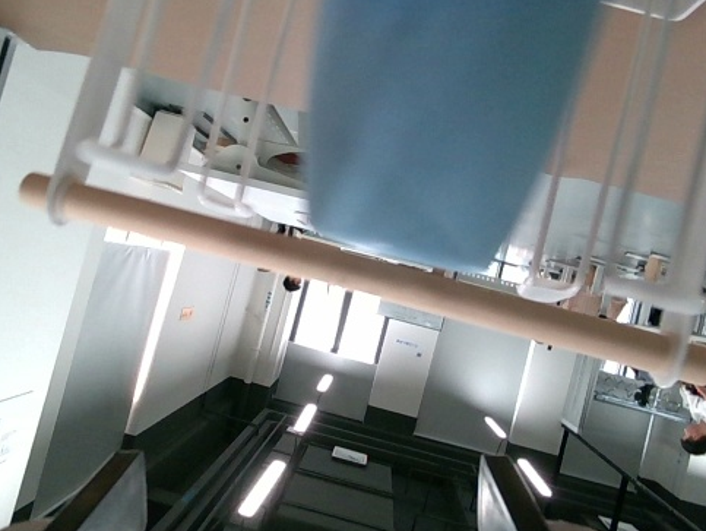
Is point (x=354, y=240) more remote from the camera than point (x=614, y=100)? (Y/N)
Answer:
N
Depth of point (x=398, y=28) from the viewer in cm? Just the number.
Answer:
15.6
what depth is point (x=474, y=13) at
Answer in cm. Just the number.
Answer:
15.1
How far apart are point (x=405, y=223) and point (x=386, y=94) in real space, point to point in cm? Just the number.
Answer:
3.8
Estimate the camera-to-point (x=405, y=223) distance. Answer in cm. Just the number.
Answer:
16.9
